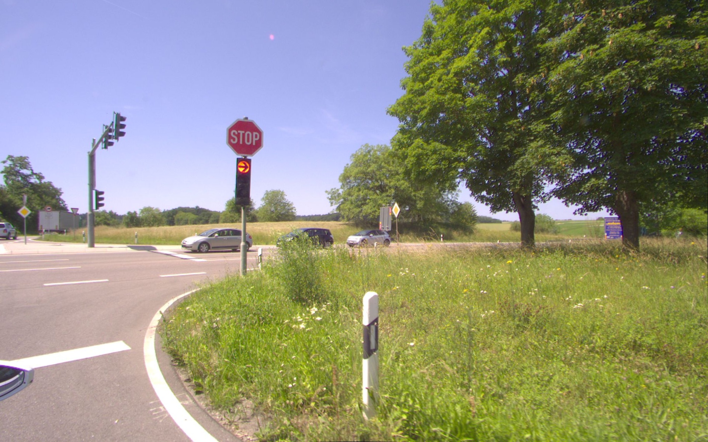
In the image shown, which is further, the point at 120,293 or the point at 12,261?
the point at 12,261

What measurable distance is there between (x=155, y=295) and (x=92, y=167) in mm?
18057

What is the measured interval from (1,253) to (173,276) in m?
12.4

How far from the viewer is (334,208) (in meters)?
54.6

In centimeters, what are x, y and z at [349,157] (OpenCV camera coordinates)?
(-71, -1055, 5623)

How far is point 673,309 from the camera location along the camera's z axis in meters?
5.15

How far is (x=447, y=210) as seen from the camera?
59290mm

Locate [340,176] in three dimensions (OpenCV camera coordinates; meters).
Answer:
(-2.04, -7.47, 55.11)

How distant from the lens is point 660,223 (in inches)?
1420

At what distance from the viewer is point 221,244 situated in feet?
73.4

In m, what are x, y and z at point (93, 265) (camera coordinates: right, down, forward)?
(-10.21, 1.43, 14.16)

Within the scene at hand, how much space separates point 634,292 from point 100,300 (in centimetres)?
1056

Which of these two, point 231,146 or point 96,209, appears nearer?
point 231,146

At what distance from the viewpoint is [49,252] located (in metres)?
18.8

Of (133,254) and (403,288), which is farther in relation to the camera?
(133,254)

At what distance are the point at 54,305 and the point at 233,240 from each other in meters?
15.8

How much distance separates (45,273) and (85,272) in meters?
1.07

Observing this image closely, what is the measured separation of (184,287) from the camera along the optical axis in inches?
384

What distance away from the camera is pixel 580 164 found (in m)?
11.2

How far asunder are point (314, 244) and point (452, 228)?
5504cm

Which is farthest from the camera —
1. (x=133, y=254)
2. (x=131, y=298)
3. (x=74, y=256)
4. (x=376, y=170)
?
(x=376, y=170)

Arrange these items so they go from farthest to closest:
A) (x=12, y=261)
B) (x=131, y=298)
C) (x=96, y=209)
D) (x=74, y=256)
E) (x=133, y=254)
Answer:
(x=96, y=209), (x=133, y=254), (x=74, y=256), (x=12, y=261), (x=131, y=298)

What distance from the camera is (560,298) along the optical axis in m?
6.45
